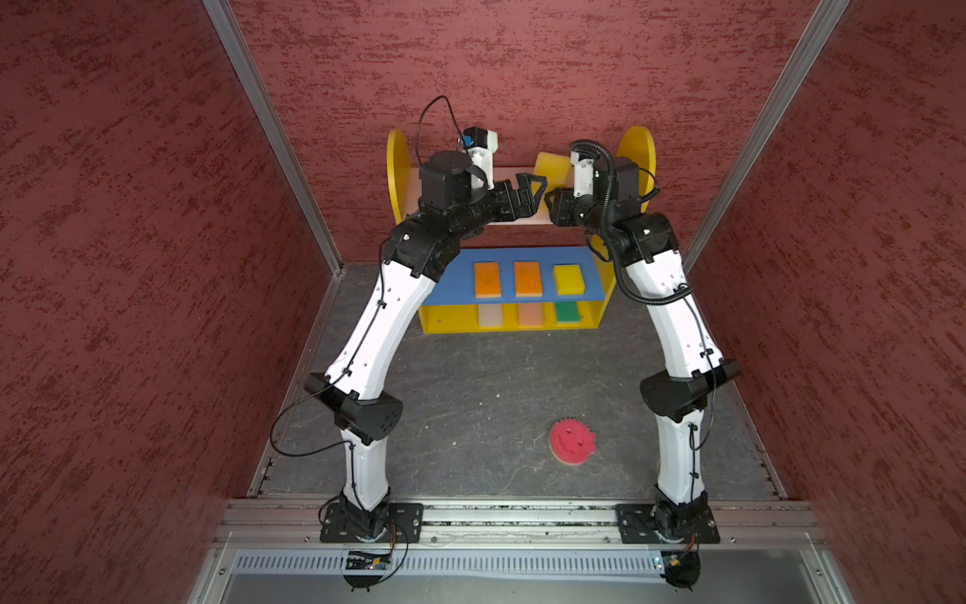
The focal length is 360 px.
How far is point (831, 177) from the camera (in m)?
0.73
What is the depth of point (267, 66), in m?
0.81
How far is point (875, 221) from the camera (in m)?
0.65
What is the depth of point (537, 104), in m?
0.86
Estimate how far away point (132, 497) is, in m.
0.56
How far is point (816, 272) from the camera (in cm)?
76.4
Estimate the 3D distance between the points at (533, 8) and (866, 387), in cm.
95.1
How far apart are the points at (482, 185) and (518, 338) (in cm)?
55.7
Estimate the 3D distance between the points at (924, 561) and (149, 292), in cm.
130.1
